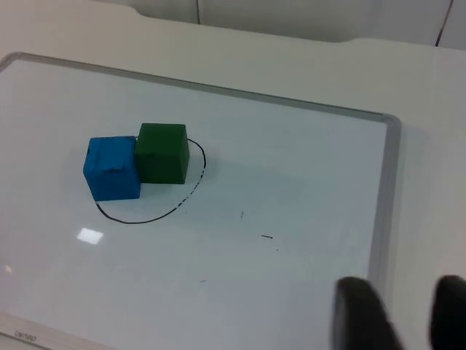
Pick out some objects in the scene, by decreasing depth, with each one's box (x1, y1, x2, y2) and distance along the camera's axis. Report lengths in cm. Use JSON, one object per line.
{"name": "whiteboard", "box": [0, 54, 400, 350], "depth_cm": 48.6}
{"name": "green cube", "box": [134, 123, 189, 184], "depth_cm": 46.5}
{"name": "blue cube", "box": [83, 136, 141, 201], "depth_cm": 45.3}

